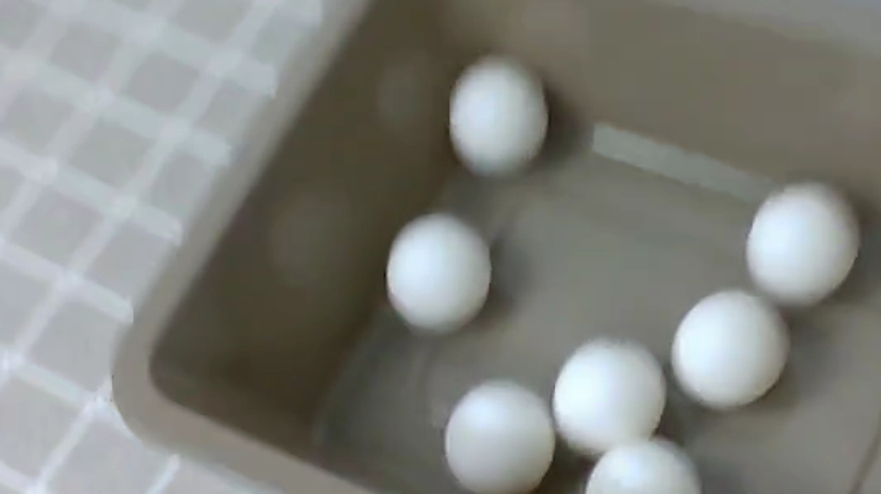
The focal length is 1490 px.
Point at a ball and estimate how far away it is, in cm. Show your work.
Location: (437, 275)
Endpoints: (438, 214), (438, 331)
Span in pixels = 331 − 214 = 117 px
Physical span ≈ 4.7 cm
Depth = focal length × physical span ÷ span in pixels = 1490 × 4.7 ÷ 117 = 59.9 cm
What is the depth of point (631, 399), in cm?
53.7
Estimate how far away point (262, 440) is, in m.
0.53
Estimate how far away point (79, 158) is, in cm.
70.7
